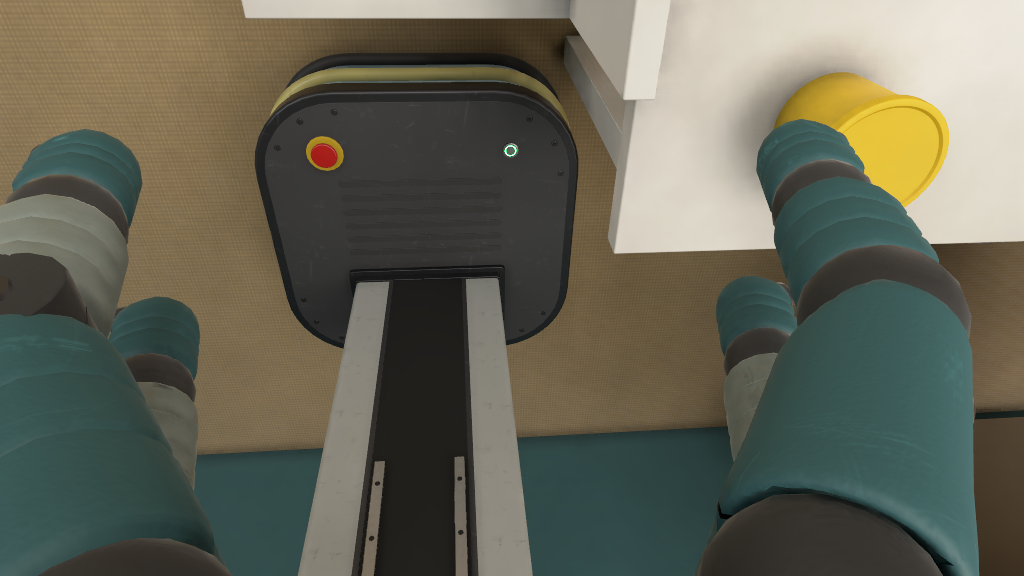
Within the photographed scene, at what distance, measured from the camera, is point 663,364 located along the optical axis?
1.431m

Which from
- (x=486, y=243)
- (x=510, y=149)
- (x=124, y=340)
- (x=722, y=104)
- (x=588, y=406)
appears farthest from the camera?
(x=588, y=406)

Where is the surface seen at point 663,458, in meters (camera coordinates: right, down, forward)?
(0.374, 0.421, 1.500)

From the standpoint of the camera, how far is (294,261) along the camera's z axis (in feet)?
2.915

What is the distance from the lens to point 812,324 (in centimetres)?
6.9

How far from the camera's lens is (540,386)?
1441mm

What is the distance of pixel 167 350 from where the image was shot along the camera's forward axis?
0.387 feet

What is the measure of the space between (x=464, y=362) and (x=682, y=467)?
0.925 meters

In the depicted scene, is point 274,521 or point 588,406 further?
point 588,406

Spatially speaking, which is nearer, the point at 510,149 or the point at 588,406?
the point at 510,149

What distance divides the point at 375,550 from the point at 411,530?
0.038m

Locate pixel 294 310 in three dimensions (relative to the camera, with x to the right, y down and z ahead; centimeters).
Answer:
(-33.7, 3.5, 94.2)

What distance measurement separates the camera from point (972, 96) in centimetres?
52.5

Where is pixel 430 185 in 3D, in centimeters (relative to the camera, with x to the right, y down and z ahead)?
(-11.2, -14.0, 83.3)

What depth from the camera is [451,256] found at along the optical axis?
907mm

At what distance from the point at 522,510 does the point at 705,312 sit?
0.870m

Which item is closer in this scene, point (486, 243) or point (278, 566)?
point (486, 243)

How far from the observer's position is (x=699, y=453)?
151.5 cm

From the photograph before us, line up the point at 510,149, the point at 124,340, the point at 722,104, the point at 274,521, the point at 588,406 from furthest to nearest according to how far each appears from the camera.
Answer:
the point at 588,406, the point at 274,521, the point at 510,149, the point at 722,104, the point at 124,340

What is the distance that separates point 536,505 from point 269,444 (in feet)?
2.179

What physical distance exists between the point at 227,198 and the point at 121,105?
0.687 feet

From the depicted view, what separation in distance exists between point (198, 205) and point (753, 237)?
94.4 cm

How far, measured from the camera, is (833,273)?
0.254 ft
